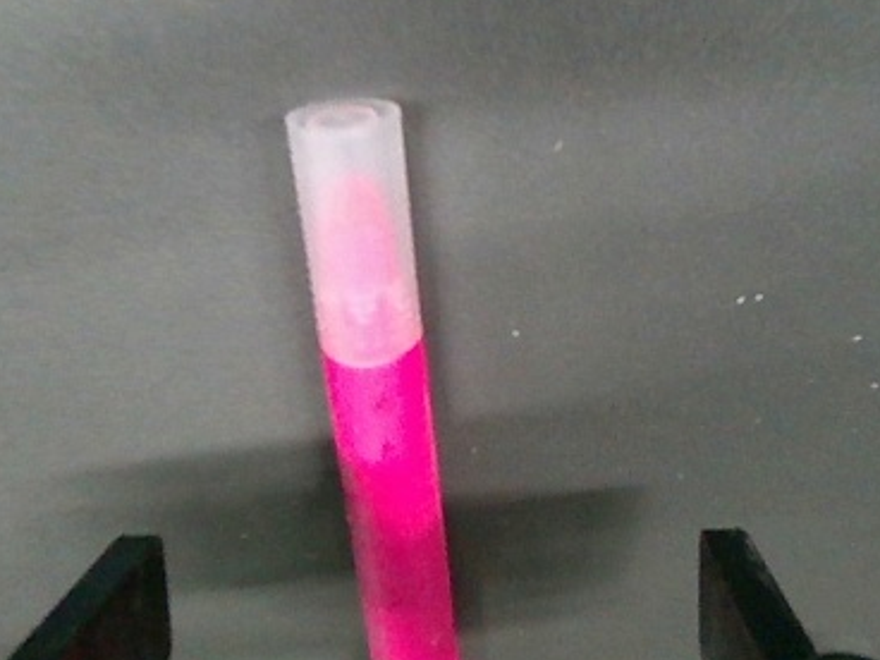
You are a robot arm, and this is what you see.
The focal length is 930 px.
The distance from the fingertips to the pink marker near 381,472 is 3.2 cm.
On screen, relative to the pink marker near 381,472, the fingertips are lower.
